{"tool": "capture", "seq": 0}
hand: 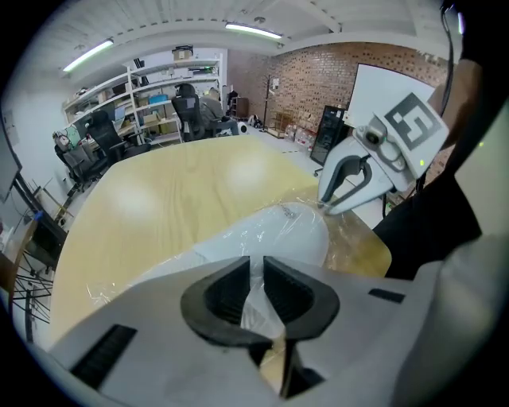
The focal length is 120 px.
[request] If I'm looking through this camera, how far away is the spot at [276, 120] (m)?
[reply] 3.06 m
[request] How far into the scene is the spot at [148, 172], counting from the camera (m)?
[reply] 0.26 m
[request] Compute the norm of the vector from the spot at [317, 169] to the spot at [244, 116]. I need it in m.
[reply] 4.54 m
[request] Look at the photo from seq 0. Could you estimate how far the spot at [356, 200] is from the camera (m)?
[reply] 0.13 m
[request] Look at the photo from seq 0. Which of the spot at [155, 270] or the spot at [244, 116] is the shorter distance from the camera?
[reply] the spot at [155, 270]
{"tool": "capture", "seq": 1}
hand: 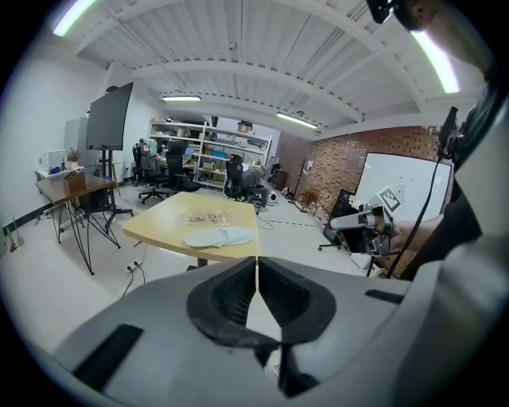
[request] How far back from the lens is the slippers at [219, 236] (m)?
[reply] 0.46 m
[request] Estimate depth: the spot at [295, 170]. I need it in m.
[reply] 5.18 m
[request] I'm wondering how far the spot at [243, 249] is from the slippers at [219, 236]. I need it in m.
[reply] 0.11 m
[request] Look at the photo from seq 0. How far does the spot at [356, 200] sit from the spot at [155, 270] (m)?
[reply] 0.26 m
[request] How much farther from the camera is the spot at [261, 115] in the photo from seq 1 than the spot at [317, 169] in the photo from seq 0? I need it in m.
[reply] 1.48 m
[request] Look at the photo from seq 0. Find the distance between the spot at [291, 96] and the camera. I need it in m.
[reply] 2.45 m
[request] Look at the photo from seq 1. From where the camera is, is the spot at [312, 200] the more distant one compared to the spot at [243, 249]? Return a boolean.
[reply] true
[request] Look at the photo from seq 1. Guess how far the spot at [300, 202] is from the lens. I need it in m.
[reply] 4.03 m
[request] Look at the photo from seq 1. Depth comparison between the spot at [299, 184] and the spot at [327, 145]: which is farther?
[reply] the spot at [299, 184]
